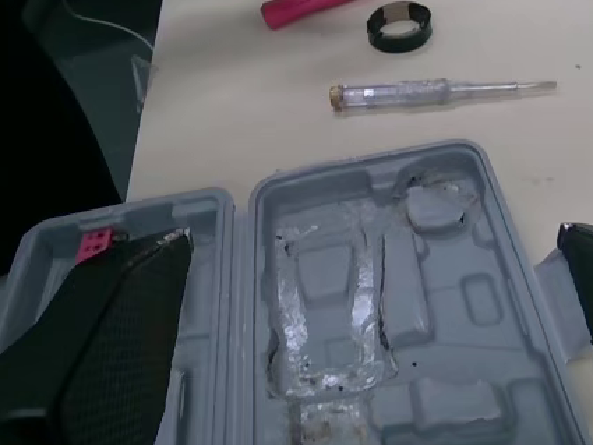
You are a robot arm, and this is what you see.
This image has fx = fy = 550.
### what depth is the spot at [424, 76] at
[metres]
0.333 m

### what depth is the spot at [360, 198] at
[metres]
0.275 m

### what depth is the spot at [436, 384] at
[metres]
0.209 m

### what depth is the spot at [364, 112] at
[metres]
0.324 m

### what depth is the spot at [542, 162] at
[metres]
0.270 m

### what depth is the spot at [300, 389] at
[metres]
0.225 m

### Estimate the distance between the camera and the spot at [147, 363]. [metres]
0.081 m

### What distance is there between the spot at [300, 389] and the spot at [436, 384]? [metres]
0.054 m

